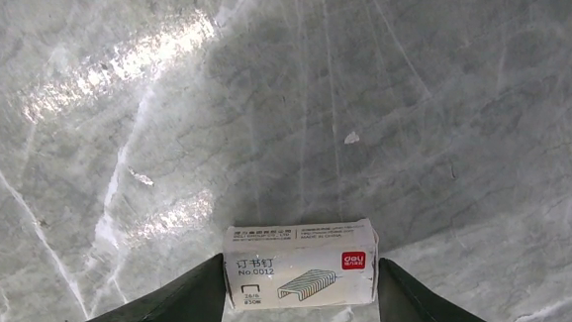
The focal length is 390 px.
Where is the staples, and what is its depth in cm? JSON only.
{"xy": [299, 253], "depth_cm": 13.6}
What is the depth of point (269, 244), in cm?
13.8
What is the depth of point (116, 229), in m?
0.152
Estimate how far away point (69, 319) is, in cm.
17.7
